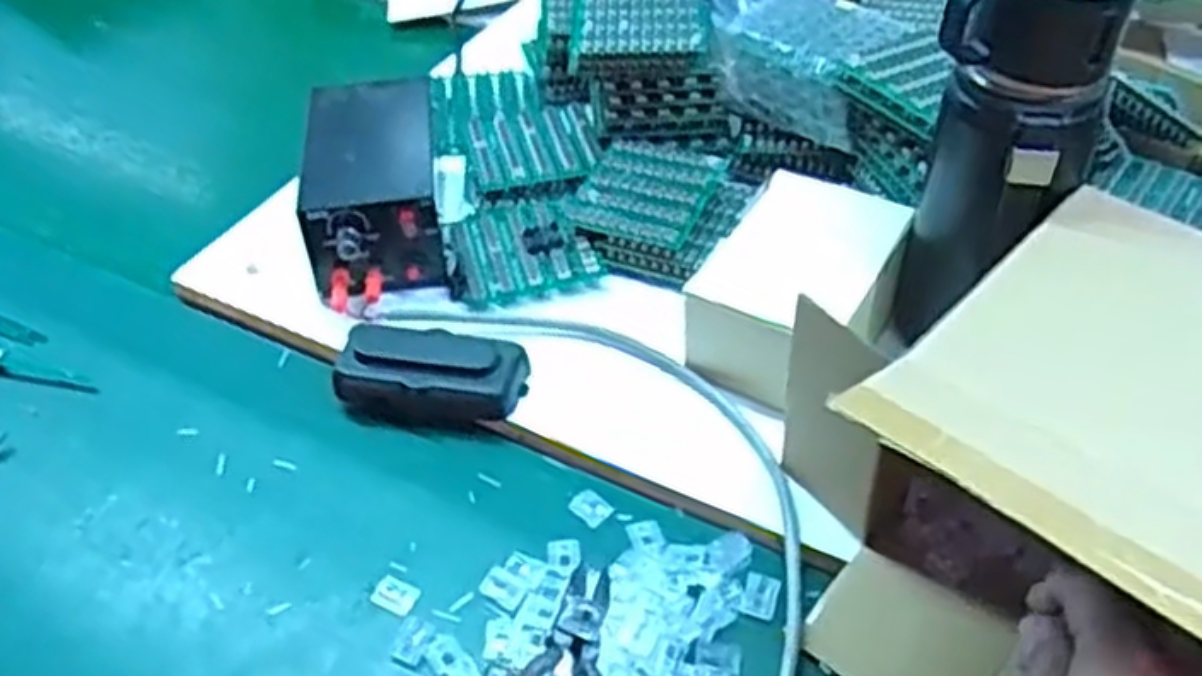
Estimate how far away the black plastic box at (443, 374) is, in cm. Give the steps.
Edges: (333, 365), (528, 387)
Actual size ≈ 11.2 cm
Apparent size = √((528 − 333)² + (387 − 365)²) = 196 px
Focal length ≈ 1120 px
Distance from the camera = focal length × actual size / apparent size = 1120 × 11.2 / 196 = 64.0 cm
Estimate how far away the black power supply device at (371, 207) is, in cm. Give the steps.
Edges: (356, 84), (377, 296)
Actual size ≈ 13.4 cm
Apparent size = √((377 − 356)² + (296 − 84)²) = 213 px
Distance from the camera = focal length × actual size / apparent size = 1120 × 13.4 / 213 = 70.5 cm
